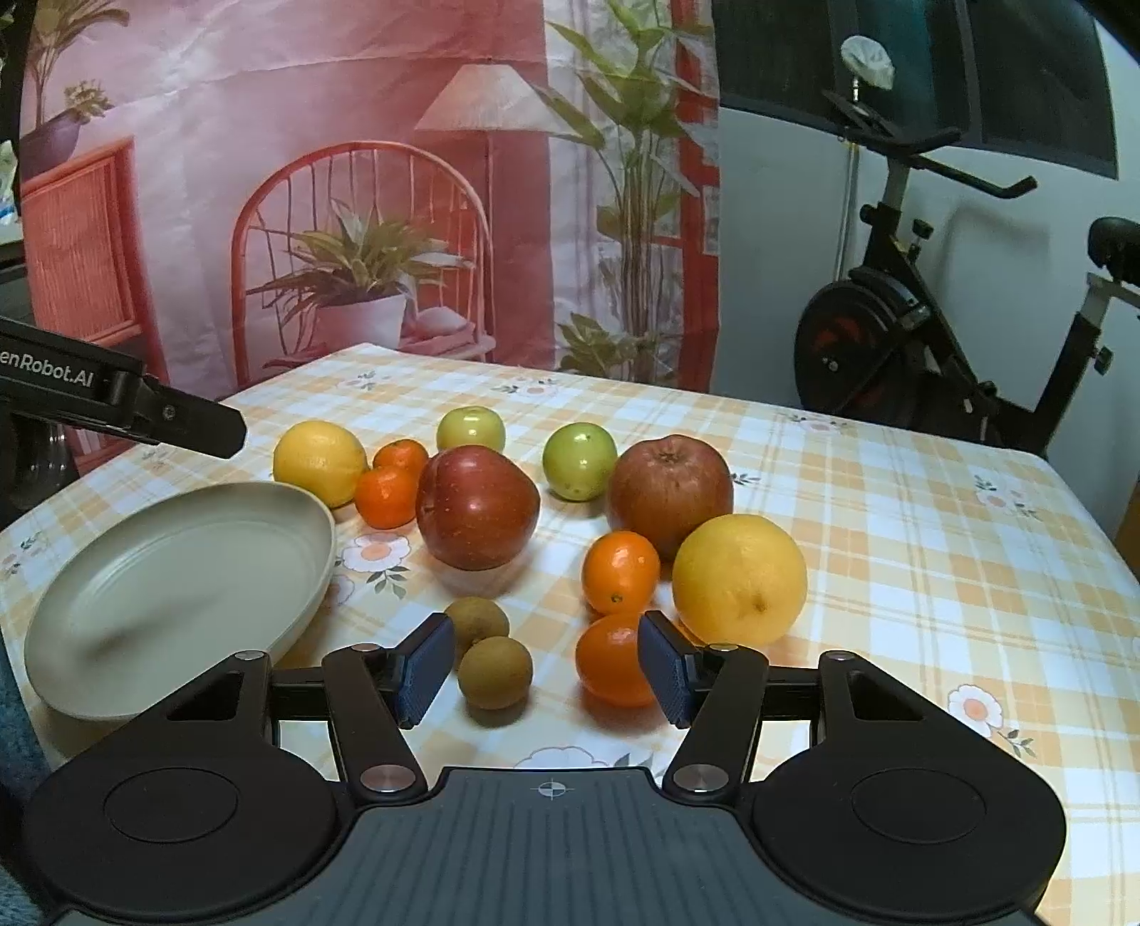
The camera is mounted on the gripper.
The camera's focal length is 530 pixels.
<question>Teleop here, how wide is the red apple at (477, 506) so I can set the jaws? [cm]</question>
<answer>about 6.2 centimeters</answer>
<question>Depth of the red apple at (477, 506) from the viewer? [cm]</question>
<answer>about 24.0 centimeters</answer>
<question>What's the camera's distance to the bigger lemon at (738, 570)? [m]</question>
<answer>about 0.185 meters</answer>
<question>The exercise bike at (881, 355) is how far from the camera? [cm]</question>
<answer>about 105.7 centimeters</answer>
